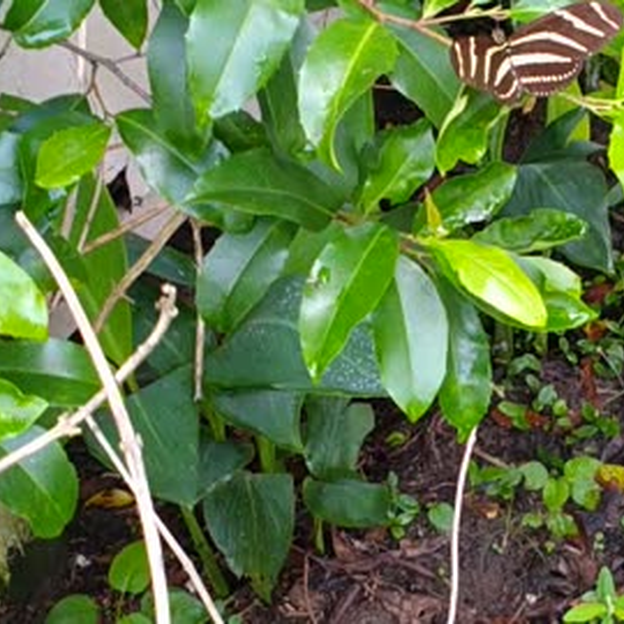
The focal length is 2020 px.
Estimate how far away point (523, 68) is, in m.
1.02
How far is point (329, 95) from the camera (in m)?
1.04
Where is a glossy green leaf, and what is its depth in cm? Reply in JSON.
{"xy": [102, 266], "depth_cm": 131.2}
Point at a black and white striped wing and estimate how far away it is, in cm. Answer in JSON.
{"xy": [486, 68], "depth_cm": 103.5}
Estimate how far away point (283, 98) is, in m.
1.21
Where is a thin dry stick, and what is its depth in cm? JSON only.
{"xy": [199, 322], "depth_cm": 131.9}
